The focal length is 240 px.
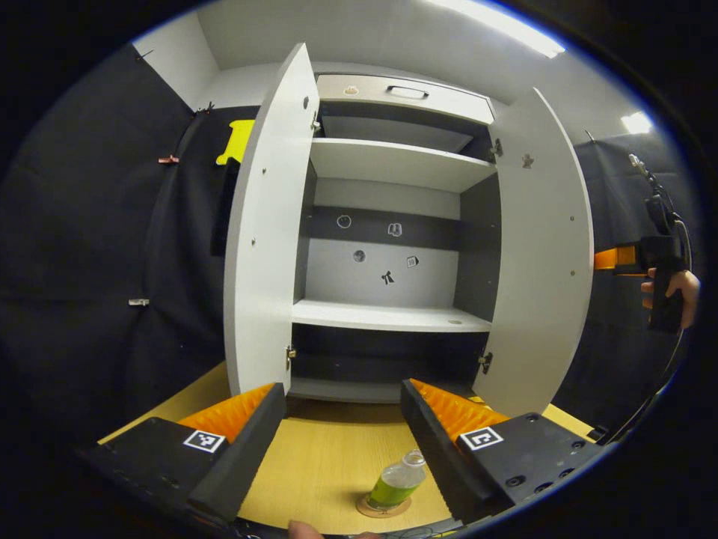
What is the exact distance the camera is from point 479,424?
0.077 m

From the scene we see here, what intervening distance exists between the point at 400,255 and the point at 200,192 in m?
0.863

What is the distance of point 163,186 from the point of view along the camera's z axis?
70.8cm

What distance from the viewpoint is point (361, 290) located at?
0.751 meters

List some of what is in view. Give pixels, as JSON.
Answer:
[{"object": "bottle", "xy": [396, 485]}]

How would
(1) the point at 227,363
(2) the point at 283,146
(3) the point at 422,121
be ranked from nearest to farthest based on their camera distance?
(1) the point at 227,363 → (2) the point at 283,146 → (3) the point at 422,121

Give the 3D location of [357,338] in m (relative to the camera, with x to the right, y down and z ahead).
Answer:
(-0.004, 0.244, 0.715)

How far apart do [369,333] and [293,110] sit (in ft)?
2.243

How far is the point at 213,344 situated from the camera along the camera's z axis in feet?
2.625

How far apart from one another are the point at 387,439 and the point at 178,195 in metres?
1.231

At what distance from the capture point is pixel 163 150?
2.147ft

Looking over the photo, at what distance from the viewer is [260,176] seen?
9.36 inches

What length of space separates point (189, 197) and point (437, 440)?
1118 mm

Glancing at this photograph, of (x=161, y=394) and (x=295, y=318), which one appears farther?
(x=161, y=394)

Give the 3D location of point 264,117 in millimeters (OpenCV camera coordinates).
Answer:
(-106, -205, 210)

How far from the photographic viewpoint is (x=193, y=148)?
2.568 feet

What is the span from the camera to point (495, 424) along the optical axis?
2.73 inches

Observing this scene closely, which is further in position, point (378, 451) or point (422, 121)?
point (422, 121)
